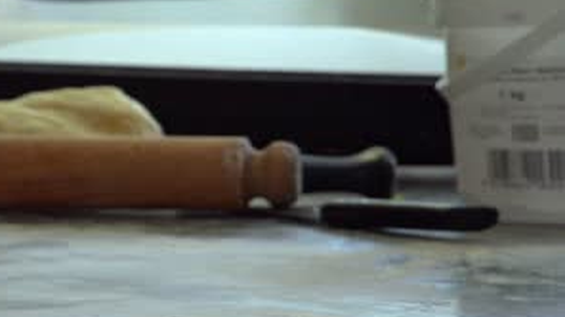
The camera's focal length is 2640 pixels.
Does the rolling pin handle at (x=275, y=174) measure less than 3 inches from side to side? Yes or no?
Yes
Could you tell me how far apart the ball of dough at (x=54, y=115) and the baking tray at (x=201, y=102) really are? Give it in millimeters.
Around 119 millimeters
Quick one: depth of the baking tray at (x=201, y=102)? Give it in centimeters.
Around 162.9 centimeters
